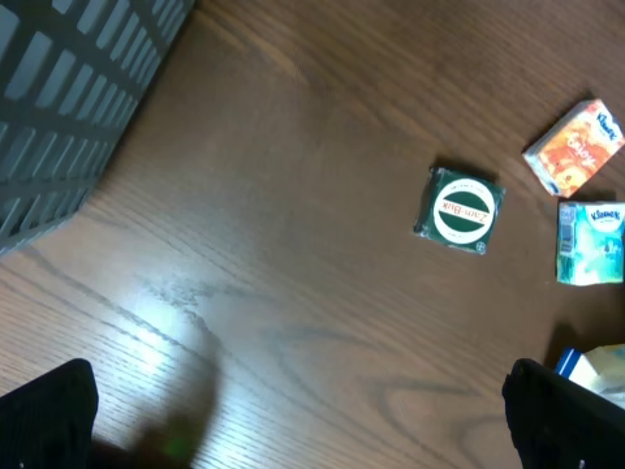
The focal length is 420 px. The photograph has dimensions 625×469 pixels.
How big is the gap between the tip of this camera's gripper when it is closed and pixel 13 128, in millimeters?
155

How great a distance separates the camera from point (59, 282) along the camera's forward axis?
0.361m

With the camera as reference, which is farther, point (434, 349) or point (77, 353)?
point (434, 349)

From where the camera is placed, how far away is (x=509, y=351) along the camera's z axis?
42.0cm

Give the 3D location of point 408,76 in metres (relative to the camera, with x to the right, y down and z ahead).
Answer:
(0.084, -0.140, 0.378)

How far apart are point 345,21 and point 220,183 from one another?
17.7 centimetres

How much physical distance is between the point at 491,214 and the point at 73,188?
1.098ft

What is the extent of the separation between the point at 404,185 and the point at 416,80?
0.308ft

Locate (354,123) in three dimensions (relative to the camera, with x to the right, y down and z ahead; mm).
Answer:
(37, -99, 377)

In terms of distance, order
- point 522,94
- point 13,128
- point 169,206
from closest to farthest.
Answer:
point 13,128
point 169,206
point 522,94

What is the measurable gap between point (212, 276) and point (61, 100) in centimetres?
21.2

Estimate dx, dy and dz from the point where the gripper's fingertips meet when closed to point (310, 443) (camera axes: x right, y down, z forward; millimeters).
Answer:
(2, 168, 312)

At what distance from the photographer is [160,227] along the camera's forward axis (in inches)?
14.42

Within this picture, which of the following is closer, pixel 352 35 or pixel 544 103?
pixel 352 35

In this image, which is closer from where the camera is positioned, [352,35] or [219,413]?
[352,35]

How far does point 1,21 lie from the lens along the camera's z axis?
4.91 inches

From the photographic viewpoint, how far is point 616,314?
1.410 ft

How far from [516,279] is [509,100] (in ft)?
0.549

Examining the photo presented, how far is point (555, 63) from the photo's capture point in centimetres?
39.3

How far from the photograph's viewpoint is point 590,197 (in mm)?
412

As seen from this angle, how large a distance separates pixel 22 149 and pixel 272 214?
0.218 m

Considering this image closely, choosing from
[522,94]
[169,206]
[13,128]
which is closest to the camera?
[13,128]

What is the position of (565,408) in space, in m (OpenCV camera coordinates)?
(0.045, 0.031, 0.077)

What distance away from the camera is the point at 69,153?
0.241 meters

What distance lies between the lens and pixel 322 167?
37.7cm

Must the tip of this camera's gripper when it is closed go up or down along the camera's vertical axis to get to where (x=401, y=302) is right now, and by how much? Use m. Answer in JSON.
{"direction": "down", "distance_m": 0.030}

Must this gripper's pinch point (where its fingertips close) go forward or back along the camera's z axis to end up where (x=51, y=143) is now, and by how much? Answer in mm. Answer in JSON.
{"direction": "forward", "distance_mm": 110}
